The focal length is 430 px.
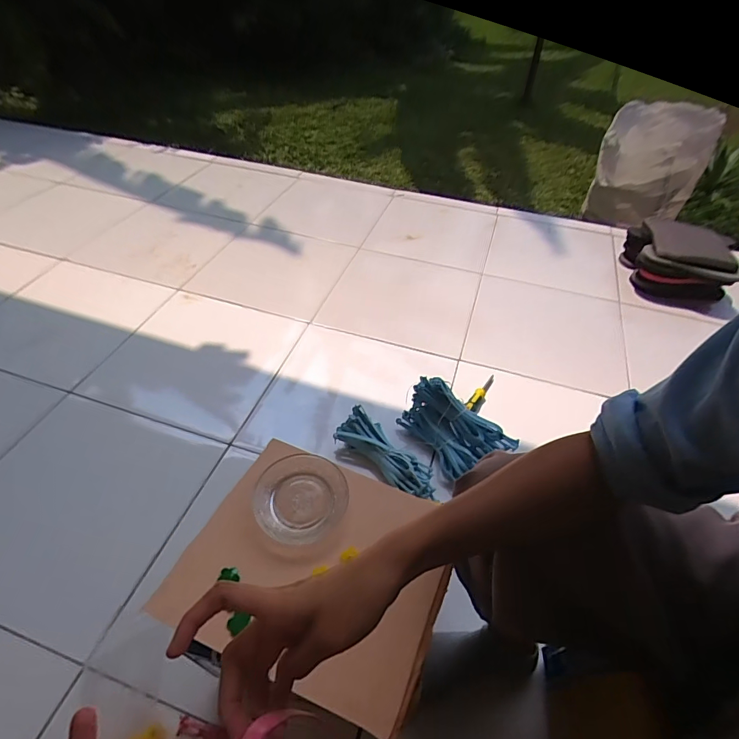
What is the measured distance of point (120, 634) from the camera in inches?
25.17

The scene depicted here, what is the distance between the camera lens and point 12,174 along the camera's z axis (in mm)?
1507

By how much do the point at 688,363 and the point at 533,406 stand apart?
707mm

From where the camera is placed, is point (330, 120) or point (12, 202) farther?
point (330, 120)

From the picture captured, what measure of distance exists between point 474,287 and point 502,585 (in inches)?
40.71

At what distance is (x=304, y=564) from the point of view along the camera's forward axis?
1.598ft

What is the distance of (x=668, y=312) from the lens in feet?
3.660

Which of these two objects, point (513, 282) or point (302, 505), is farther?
point (513, 282)

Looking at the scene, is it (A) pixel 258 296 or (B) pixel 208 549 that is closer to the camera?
(B) pixel 208 549

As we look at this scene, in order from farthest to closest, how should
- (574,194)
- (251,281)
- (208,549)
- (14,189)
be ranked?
1. (574,194)
2. (14,189)
3. (251,281)
4. (208,549)

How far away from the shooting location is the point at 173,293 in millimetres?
1128

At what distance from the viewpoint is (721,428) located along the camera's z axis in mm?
251

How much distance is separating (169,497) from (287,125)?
2209 mm

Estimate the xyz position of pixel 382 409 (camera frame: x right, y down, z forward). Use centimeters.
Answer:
(2.8, 8.4, 90.3)

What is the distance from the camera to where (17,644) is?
625 millimetres

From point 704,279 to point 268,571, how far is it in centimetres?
125.7

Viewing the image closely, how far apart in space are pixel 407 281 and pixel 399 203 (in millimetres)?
306

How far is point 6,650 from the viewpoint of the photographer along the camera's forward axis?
2.033ft

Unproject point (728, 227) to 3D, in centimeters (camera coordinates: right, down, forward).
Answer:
(140.5, -55.5, 169.8)

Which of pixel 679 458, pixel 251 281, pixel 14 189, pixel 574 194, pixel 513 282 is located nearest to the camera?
pixel 679 458

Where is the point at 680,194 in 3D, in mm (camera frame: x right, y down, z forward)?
(1031, -580, 1435)

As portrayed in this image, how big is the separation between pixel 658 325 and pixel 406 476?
2.700 ft

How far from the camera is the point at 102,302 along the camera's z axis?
106.8 cm
